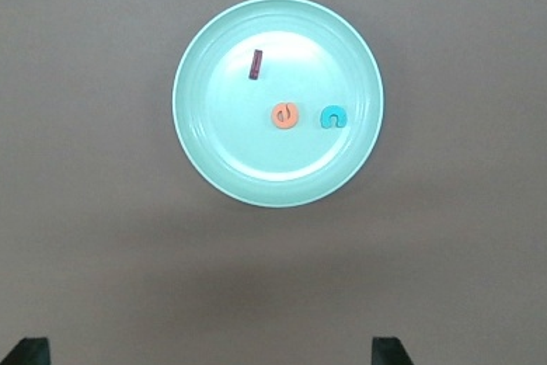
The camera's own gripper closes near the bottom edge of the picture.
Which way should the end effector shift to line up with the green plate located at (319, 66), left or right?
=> right
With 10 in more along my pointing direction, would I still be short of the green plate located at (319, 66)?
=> yes
